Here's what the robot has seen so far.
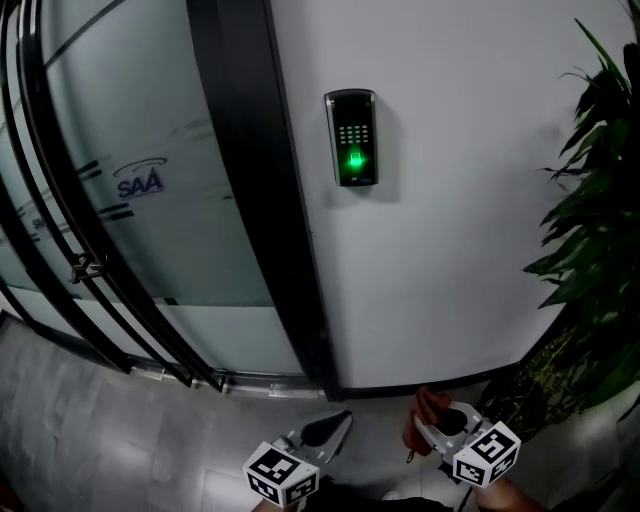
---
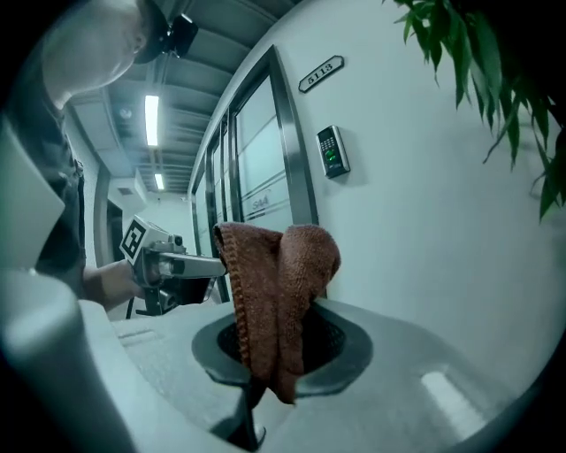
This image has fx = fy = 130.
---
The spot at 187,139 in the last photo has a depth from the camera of 255 cm.
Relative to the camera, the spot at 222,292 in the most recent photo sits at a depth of 202 cm.
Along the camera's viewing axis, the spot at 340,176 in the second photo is 44 cm out.
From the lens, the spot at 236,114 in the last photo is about 120 cm away.
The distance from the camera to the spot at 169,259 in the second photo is 17 cm.
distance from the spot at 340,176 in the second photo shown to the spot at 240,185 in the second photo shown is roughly 99 cm
